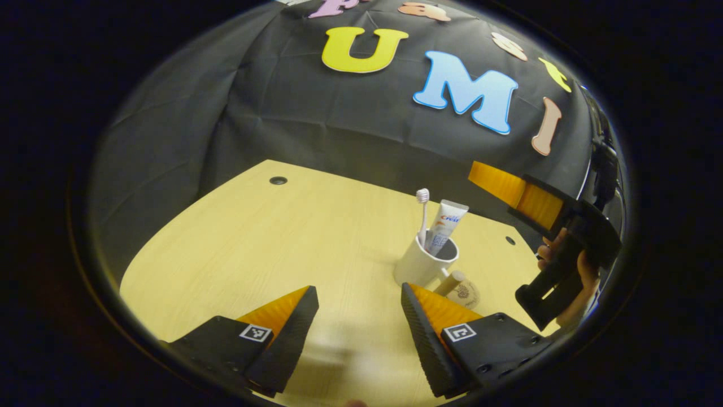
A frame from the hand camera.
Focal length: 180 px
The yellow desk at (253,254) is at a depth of 29 centimeters.
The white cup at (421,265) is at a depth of 27 centimeters.
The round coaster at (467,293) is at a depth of 30 centimeters.
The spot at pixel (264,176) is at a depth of 57 centimeters.
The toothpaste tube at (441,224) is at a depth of 27 centimeters.
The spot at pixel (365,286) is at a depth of 29 centimeters.
